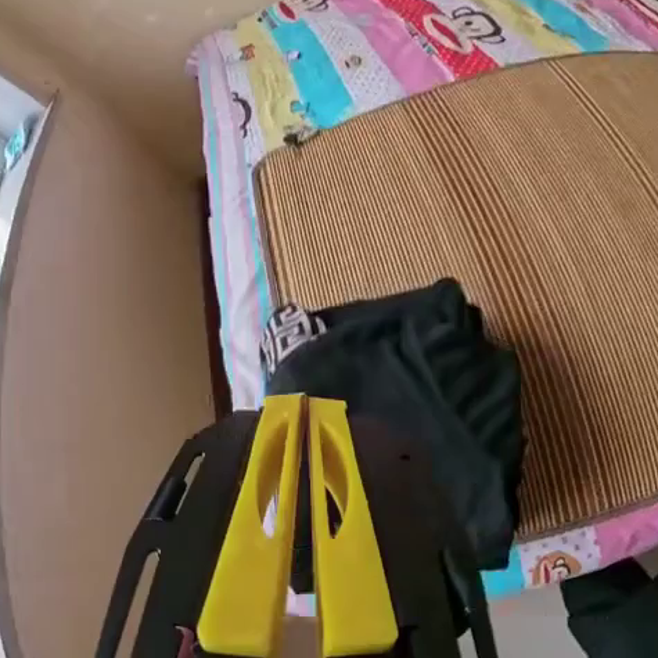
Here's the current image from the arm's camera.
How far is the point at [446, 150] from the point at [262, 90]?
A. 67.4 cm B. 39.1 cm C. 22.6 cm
A. 67.4 cm

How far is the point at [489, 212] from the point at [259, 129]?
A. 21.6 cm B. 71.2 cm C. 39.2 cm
B. 71.2 cm

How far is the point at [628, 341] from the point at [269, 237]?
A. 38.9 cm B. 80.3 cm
B. 80.3 cm

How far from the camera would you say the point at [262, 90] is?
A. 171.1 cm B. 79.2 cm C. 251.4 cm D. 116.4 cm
D. 116.4 cm

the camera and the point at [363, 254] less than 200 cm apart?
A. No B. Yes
B. Yes

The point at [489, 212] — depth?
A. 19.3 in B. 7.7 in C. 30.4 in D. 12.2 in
C. 30.4 in

